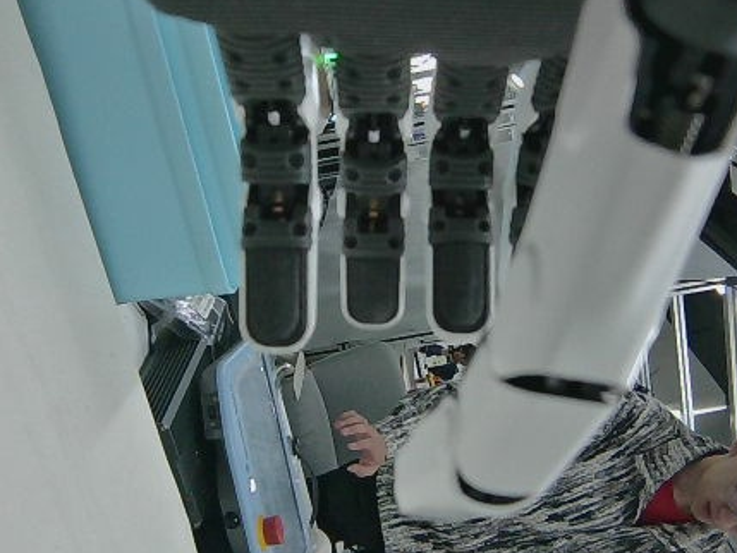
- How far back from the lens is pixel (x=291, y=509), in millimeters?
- 968 mm
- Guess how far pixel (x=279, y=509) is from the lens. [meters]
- 0.909 m
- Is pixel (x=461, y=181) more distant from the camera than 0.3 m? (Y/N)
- N
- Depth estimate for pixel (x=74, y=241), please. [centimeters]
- 55.9 cm
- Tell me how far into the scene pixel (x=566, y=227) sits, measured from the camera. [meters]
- 0.081 m
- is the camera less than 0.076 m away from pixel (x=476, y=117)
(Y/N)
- N
